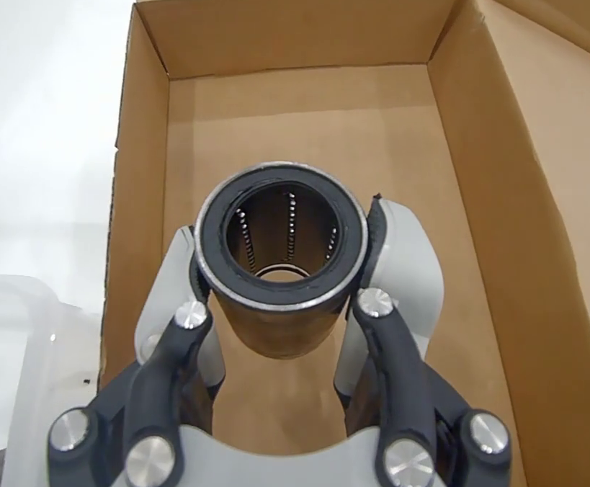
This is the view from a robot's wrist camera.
Give me the depth of point (537,425). No need to be exact.
~17 centimeters

I wonder if the black cylindrical linear bearing at (281,292) is further away from the camera than the open brown cardboard box at (308,28).
no

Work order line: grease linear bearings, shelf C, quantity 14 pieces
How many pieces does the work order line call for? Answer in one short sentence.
The work order calls for 14 pieces.

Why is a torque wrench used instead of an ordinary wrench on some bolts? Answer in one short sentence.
A torque wrench lets you tighten a bolt to a set torque so it is neither too loose nor too tight.

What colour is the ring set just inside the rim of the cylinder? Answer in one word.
Black

Which is closer to where the photo was taken from, point (78,18) or point (320,37)?
point (320,37)

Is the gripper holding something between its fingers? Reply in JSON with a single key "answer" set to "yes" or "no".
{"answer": "yes"}

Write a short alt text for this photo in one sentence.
A robot gripper holds a hollow metal cylinder over an open cardboard box.

Of the two, point (72,446) and point (407,32), which one is farther back?
point (407,32)

